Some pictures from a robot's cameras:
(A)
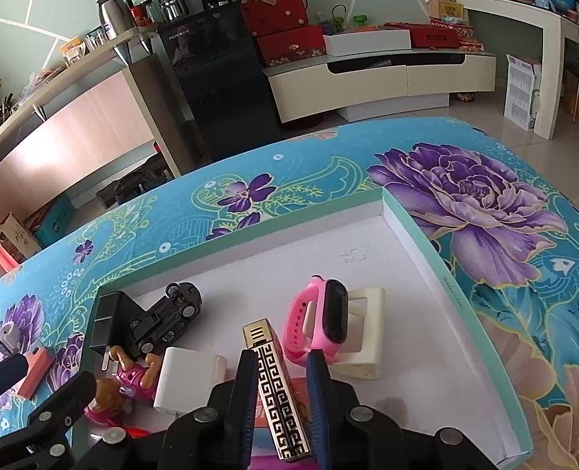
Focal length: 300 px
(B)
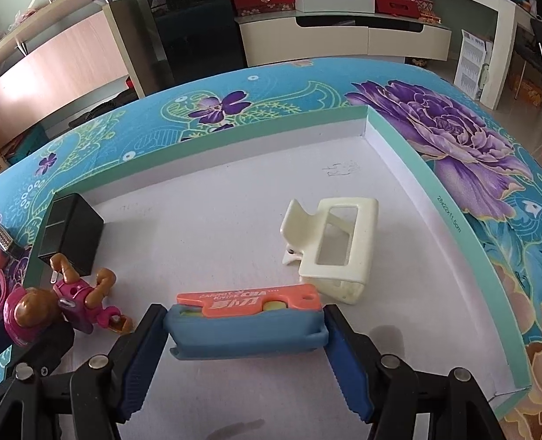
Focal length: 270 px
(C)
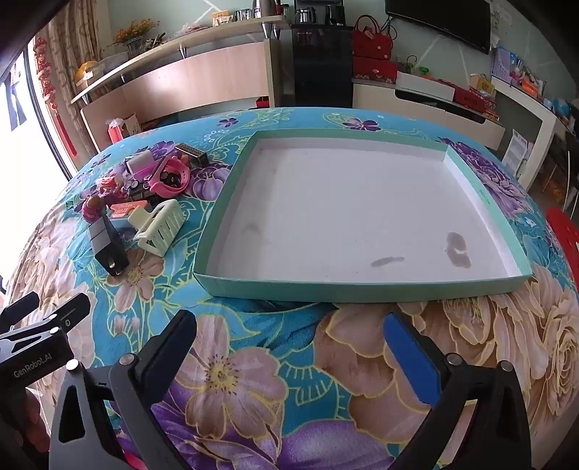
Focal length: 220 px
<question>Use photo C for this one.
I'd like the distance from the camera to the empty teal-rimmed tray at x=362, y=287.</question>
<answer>12.8 centimetres</answer>
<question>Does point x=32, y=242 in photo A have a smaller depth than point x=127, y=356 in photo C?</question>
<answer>No</answer>
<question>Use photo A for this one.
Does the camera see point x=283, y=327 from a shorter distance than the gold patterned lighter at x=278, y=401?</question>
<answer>No</answer>
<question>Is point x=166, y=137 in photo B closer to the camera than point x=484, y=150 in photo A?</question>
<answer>Yes</answer>
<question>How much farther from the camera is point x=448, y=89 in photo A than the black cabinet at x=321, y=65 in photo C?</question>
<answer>41.2 centimetres</answer>
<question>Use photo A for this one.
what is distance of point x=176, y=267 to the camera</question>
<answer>25.9 centimetres</answer>
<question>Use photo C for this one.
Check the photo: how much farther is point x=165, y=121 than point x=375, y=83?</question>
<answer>29.9 centimetres</answer>
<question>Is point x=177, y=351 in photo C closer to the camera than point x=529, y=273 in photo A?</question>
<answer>Yes</answer>
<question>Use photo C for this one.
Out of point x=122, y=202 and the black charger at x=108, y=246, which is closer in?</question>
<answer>The black charger at x=108, y=246</answer>
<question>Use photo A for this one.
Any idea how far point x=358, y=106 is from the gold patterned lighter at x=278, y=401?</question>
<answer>145.5 centimetres</answer>
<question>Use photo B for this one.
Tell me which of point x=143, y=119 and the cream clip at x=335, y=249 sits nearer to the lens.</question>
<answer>The cream clip at x=335, y=249</answer>
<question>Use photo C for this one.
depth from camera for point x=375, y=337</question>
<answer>13.3 centimetres</answer>
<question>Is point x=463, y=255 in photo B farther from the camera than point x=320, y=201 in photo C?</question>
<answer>No</answer>
